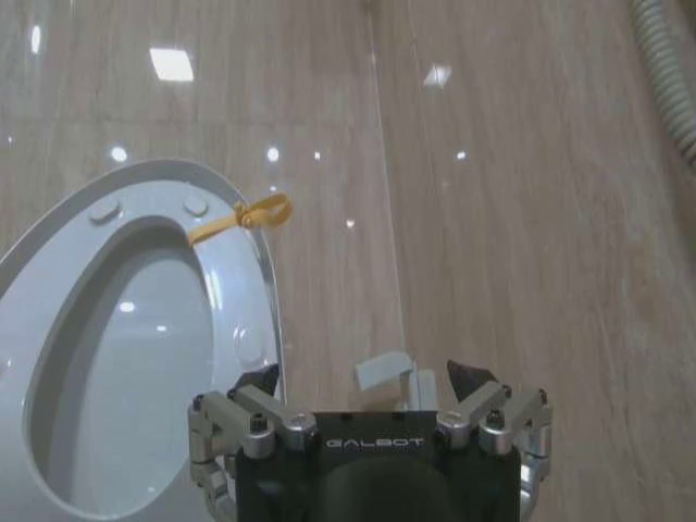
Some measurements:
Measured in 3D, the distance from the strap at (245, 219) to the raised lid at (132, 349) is 21.4 centimetres.
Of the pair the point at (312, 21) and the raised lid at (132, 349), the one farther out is the point at (312, 21).
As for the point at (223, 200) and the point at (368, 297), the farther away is the point at (368, 297).
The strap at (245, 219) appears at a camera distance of 53.3 centimetres.
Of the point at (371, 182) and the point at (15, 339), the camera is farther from the point at (371, 182).
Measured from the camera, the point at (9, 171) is 66.1 centimetres away.
